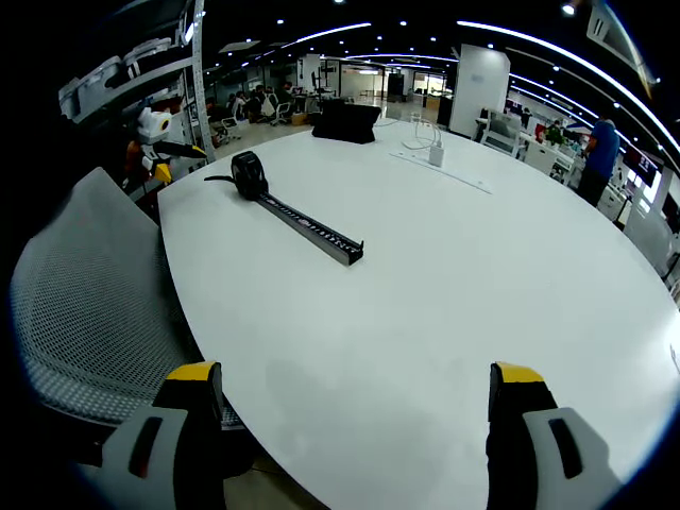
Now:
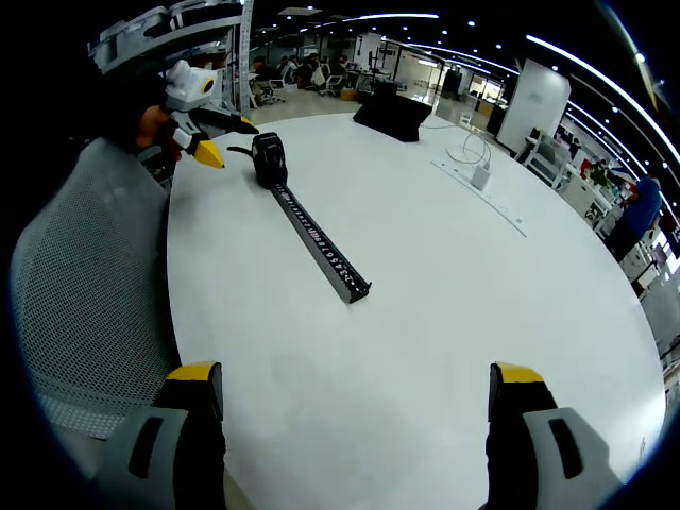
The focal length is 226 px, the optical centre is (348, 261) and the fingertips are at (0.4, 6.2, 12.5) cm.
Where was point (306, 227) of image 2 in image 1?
[296, 219]
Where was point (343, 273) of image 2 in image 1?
[338, 243]
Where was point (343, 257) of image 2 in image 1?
[334, 231]
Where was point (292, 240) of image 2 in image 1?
[285, 232]
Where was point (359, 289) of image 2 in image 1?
[354, 250]
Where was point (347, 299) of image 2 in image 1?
[346, 262]
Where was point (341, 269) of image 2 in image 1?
[335, 240]
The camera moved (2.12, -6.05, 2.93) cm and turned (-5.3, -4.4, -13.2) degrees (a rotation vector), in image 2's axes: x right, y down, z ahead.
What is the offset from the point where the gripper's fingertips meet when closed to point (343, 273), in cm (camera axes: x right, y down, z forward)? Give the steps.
In image 1: (338, 243)
Lens distortion: small
With the camera's turn undone = (338, 243) rotated by (5.3, 4.4, 13.2) degrees = (362, 222)
Shift in y = 222 − 273 = -51 px
Pixels from centre = 222 − 261 = -39 px
Depth = (focal length × move down − pixels from centre × move ahead) ÷ shift = (226 × (-6.05) − (-39) × 2.93) ÷ (-51) = (-1367.3 − (-114.27)) ÷ (-51) = -1253.03 ÷ (-51) = 24.6 cm
Right of the camera = (x − centre x) × depth ÷ focal length = (343 − 348) × 24.6 ÷ 226 = -0.5 cm
Down from the camera = (y − centre y) × depth ÷ focal length = (273 − 261) × 24.6 ÷ 226 = 1.3 cm
Offset = (right, down, depth) − fingertips = (-0.5, 1.3, 24.6) − (0.4, 6.2, 12.5) = (-0.9, -4.9, 12.1) cm
Between the fingers? no
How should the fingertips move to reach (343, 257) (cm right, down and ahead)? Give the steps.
In image 1: (334, 231)
Lens distortion: small
With the camera's turn undone = (334, 231) rotated by (5.3, 4.4, 13.2) degrees = (361, 209)
Shift in y = 209 − 257 = -48 px
Pixels from centre = 209 − 261 = -52 px
Depth = (focal length × move down − pixels from centre × move ahead) ÷ shift = (226 × (-6.05) − (-52) × 2.93) ÷ (-48) = (-1367.3 − (-152.36)) ÷ (-48) = -1214.94 ÷ (-48) = 25.3 cm
Right of the camera = (x − centre x) × depth ÷ focal length = (343 − 348) × 25.3 ÷ 226 = -0.6 cm
Down from the camera = (y − centre y) × depth ÷ focal length = (257 − 261) × 25.3 ÷ 226 = -0.4 cm
Offset = (right, down, depth) − fingertips = (-0.6, -0.4, 25.3) − (0.4, 6.2, 12.5) = (-1.0, -6.6, 12.8) cm
Between the fingers? no
